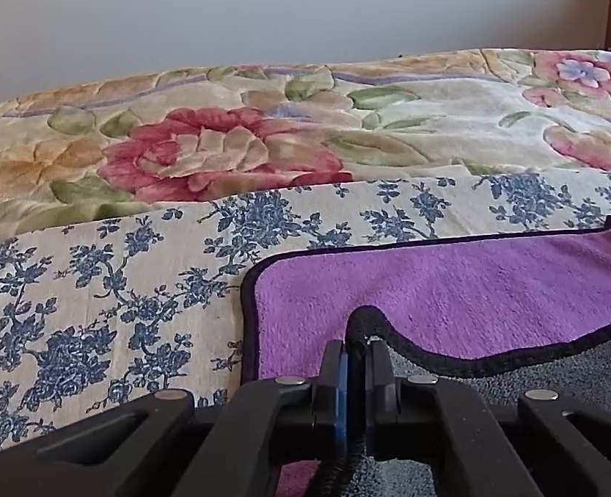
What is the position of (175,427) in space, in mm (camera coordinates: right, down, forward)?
(-22, 30, 86)

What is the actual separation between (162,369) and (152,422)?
0.654 feet

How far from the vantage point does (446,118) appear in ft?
2.203

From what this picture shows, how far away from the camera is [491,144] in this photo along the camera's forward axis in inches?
22.98

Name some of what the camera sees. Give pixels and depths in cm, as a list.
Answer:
- floral blanket (222, 146): 61.0 cm
- blue-flowered cloth (75, 308): 32.4 cm
- towel (449, 285): 32.8 cm

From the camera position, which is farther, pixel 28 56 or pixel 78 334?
pixel 28 56

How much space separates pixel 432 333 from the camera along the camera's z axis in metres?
0.290

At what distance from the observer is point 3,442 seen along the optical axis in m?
0.228

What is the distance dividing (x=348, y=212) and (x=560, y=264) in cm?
16.5

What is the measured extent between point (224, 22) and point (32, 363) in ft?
4.484

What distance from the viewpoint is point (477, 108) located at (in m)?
0.692

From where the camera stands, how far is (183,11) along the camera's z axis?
1414 millimetres

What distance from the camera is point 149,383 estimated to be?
268 millimetres

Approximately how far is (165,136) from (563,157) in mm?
463

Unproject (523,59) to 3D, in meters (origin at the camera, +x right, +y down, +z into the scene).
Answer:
(0.370, -0.325, 0.846)

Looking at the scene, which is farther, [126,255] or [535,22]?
[535,22]

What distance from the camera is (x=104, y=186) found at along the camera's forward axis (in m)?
0.523

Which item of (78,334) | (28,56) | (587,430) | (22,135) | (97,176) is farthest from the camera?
(28,56)
